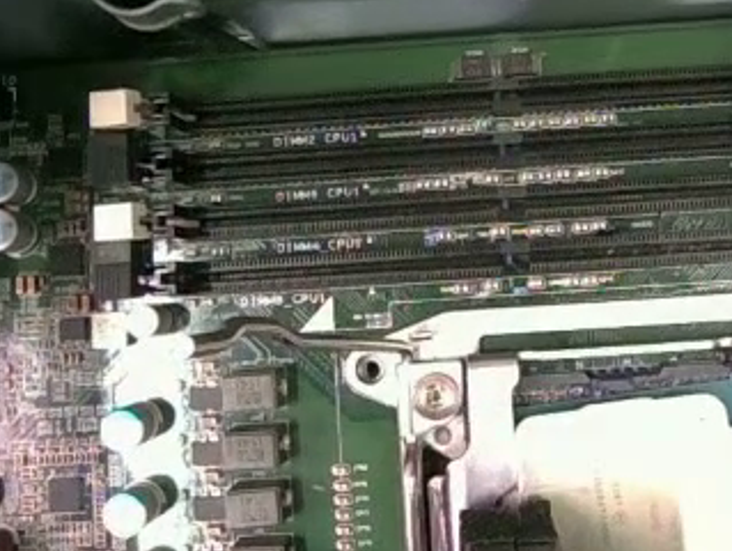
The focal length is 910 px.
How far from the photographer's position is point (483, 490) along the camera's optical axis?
16.5cm

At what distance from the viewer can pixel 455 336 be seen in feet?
0.559

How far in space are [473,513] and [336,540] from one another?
0.027 meters

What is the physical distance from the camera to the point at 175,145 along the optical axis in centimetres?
17.3

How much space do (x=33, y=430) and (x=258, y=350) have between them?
0.045 meters

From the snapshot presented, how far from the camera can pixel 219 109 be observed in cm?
17.5

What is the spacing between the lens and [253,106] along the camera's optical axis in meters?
0.175

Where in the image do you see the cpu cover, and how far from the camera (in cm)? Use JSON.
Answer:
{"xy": [632, 373], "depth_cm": 16.2}

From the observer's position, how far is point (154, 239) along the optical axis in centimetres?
16.7

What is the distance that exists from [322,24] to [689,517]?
0.368 feet

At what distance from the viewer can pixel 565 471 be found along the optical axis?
163 millimetres

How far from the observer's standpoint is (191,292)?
173 millimetres

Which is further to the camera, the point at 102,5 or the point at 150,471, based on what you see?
the point at 150,471

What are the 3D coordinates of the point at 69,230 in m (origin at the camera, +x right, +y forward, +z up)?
(-0.057, 0.181, 0.009)

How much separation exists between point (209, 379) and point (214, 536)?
1.12 inches

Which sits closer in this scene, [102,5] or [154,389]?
[102,5]

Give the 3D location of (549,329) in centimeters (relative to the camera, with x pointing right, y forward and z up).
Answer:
(3.4, 16.8, -1.0)
